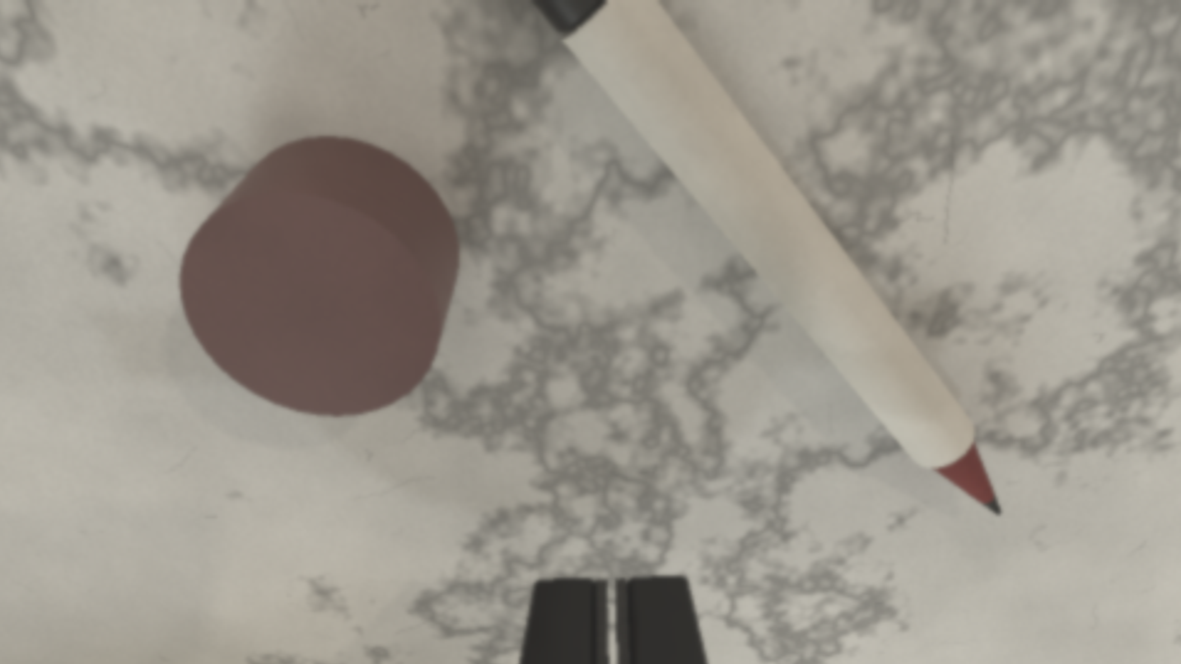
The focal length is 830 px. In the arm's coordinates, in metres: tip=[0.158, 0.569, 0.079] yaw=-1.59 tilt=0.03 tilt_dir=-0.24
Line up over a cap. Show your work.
Cap: at (324, 277)
Where the gripper would land: (607, 465)
Error right in the picture ≈ -0.037 m
Error up in the picture ≈ 0.051 m
Picture right, in the arm's axes = (cos(yaw), sin(yaw)) = (cos(-1.59), sin(-1.59)) = (-0.019, -1.000)
Picture up, in the arm's axes = (-sin(yaw), cos(yaw)) = (1.000, -0.019)
Move = error right * picture right + error up * picture up = -0.037 * (-0.019, -1.000) + 0.051 * (1.000, -0.019) = (0.052, 0.036) m
New position = tip + move = (0.158, 0.569) + (0.052, 0.036) = (0.210, 0.605) m
Length of the move = sqrt(0.052^2 + 0.036^2) = 0.063 m
Lined up to begin with (within 0.02 m)? 0.063 >= 0.02, so no
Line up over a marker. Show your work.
Marker: at (769, 223)
Where the gripper would land: (607, 465)
Error right in the picture ≈ 0.023 m
Error up in the picture ≈ 0.053 m
Picture right, in the arm's axes = (cos(yaw), sin(yaw)) = (cos(-1.59), sin(-1.59)) = (-0.019, -1.000)
Picture up, in the arm's axes = (-sin(yaw), cos(yaw)) = (1.000, -0.019)
Move = error right * picture right + error up * picture up = 0.023 * (-0.019, -1.000) + 0.053 * (1.000, -0.019) = (0.053, -0.024) m
New position = tip + move = (0.158, 0.569) + (0.053, -0.024) = (0.211, 0.545) m
Length of the move = sqrt(0.053^2 + (-0.024)^2) = 0.058 m
Lined up to begin with (within 0.02 m)? 0.058 >= 0.02, so no
